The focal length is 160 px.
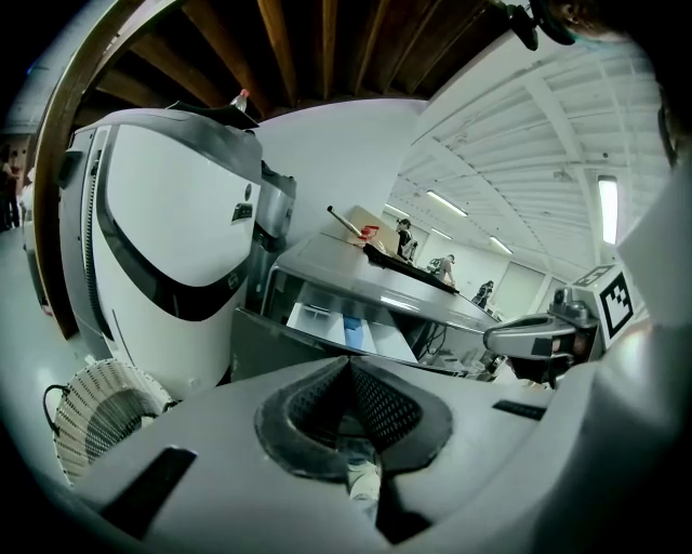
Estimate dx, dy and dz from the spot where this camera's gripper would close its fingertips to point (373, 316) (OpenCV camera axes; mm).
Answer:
(26, -3, 94)

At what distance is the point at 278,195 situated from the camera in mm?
892

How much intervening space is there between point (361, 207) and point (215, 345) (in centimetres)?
153.1

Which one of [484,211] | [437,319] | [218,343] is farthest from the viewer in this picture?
[484,211]

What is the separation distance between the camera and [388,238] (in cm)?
153.3

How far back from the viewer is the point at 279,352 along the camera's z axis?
10.8 cm

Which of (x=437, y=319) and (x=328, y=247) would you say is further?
(x=328, y=247)

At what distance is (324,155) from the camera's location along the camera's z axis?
1.257 meters

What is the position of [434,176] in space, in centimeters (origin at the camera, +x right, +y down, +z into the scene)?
(172.1, -198.1, 270.9)

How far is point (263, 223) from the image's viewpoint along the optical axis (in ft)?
2.979

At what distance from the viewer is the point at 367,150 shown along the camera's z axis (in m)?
1.294

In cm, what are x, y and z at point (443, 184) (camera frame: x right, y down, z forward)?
(198.3, -189.8, 279.8)

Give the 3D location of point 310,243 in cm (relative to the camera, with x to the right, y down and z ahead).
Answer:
(-8.0, -7.3, 35.1)

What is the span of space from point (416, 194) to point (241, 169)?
172.05 inches

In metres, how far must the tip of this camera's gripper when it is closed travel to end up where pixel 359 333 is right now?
0.093

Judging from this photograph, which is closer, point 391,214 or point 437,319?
point 437,319

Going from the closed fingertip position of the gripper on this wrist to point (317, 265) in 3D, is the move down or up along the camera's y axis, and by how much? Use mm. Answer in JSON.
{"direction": "up", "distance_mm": 69}

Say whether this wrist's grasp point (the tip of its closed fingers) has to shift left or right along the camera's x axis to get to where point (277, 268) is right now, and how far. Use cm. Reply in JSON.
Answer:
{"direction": "left", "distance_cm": 8.7}

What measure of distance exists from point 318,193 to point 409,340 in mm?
1503

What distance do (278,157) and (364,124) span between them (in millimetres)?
846

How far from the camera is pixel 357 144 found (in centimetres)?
125.5

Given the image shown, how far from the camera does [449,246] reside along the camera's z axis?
5398mm

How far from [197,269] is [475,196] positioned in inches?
161.45

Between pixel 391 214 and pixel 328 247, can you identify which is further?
pixel 391 214

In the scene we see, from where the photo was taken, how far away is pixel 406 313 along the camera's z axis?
0.196 meters

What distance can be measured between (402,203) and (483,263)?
3430mm

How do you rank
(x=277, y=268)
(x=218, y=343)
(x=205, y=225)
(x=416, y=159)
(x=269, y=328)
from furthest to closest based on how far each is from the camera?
(x=416, y=159)
(x=218, y=343)
(x=205, y=225)
(x=277, y=268)
(x=269, y=328)
